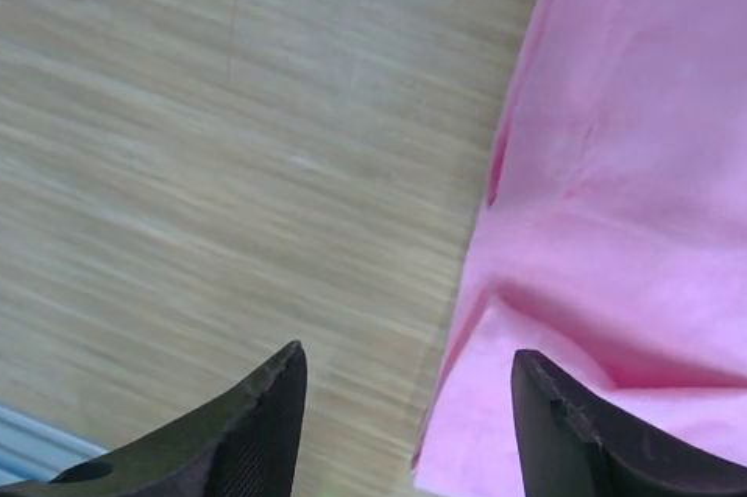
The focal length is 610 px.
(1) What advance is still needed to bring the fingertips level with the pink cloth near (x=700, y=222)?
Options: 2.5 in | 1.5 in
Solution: 1.5 in
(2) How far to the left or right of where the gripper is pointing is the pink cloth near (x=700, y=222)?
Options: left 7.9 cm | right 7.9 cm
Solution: right 7.9 cm
